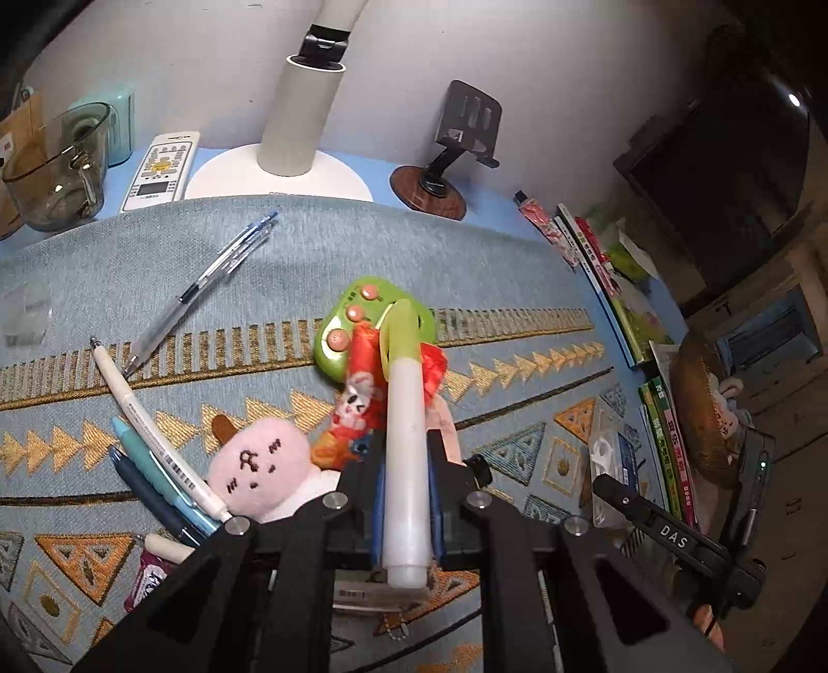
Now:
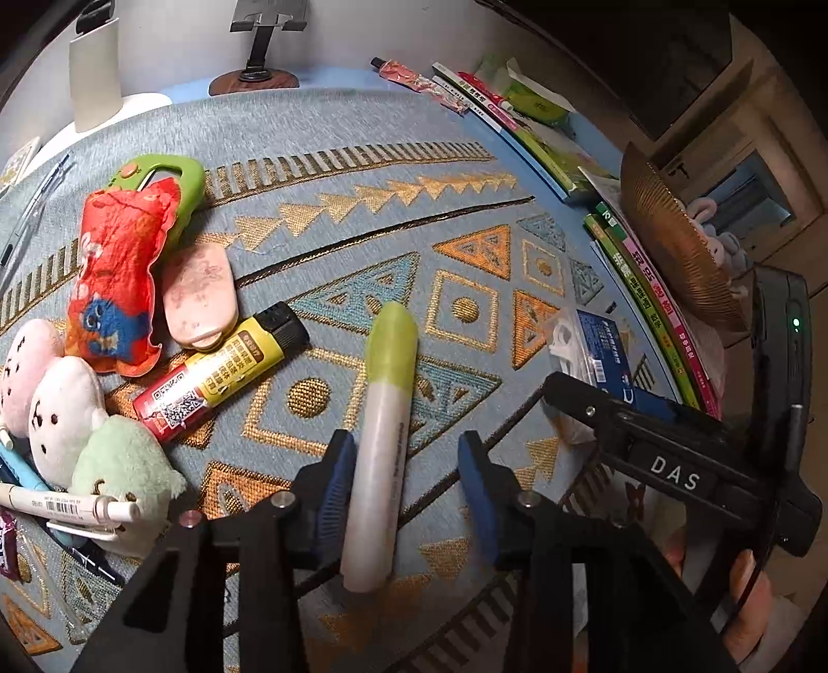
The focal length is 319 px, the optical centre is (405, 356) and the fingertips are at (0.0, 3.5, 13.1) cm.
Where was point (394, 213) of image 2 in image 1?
[535, 384]
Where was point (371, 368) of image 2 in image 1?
[515, 503]
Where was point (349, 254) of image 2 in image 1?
[510, 418]
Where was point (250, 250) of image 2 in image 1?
[454, 403]
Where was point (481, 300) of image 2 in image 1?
[571, 460]
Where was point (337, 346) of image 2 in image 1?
[500, 486]
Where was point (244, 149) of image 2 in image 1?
[444, 293]
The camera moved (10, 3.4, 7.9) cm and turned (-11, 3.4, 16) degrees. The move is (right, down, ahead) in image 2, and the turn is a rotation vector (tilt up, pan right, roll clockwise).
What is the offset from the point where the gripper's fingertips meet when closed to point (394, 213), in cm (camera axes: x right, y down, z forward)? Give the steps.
Same point in image 1: (535, 384)
Lens distortion: too large to triangulate
Depth by eye: about 18.5 cm
Right of the camera: about -0.7 cm
Down from the camera: about -9.0 cm
From the fingertips = (right, down, depth) - fingertips = (-0.7, -9.0, 18.5) - (0.0, 3.5, 13.1) = (-0.7, -12.5, 5.4) cm
Between the fingers? no
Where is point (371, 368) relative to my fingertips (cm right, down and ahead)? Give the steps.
Same point in image 1: (515, 503)
Lens distortion: too large to triangulate
Depth by eye: about 13.2 cm
Right of the camera = (x - centre x) * depth / focal length = (371 - 405) * 13.2 / 319 = -1.4 cm
Down from the camera = (y - centre y) * depth / focal length = (368 - 356) * 13.2 / 319 = 0.5 cm
From the fingertips = (right, down, depth) - fingertips = (-1.4, 0.5, 13.2) - (0.0, 3.5, 13.1) = (-1.4, -3.0, 0.1) cm
Between the fingers? no
